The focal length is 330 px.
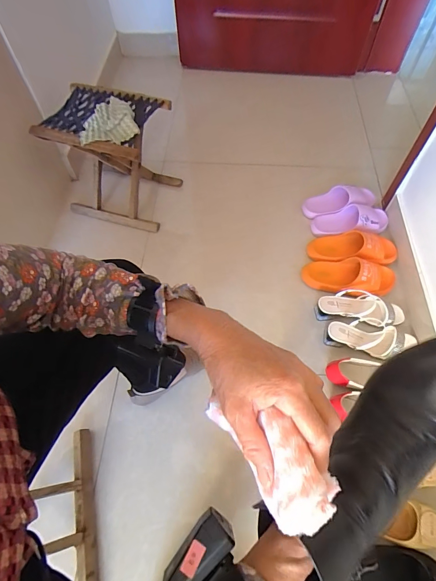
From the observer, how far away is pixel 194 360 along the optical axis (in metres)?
0.82

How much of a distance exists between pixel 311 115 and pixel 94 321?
1405 millimetres

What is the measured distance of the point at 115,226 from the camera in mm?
1112

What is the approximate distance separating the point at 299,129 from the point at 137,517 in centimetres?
141.2

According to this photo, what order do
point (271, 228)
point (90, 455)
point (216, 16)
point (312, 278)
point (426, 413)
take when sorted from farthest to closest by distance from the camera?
point (216, 16) → point (271, 228) → point (312, 278) → point (90, 455) → point (426, 413)

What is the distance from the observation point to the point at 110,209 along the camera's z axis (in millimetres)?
1114

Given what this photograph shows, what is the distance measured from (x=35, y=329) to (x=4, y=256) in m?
0.10

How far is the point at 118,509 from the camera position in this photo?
0.72 m

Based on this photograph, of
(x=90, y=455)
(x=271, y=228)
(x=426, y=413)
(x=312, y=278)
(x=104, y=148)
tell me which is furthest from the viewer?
(x=271, y=228)

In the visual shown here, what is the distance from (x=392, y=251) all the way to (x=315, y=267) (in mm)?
245

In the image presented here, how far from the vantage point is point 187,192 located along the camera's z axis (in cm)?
118.7

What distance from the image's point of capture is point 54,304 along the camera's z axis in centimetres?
34.0

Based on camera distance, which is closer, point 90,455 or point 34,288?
point 34,288

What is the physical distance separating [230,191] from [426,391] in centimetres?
100.3

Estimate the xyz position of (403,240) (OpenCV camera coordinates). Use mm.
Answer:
(593, -160, 1061)

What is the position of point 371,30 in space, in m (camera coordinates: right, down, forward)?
(0.651, -1.100, 1.405)

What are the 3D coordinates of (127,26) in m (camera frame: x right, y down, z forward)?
(-0.387, -1.130, 1.422)

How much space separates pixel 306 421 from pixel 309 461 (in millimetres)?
27

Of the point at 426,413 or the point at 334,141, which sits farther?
the point at 334,141

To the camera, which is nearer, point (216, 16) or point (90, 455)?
point (90, 455)

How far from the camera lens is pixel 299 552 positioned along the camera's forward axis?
0.27m

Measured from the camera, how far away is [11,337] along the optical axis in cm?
65.5

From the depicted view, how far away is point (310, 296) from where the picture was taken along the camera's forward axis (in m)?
0.96
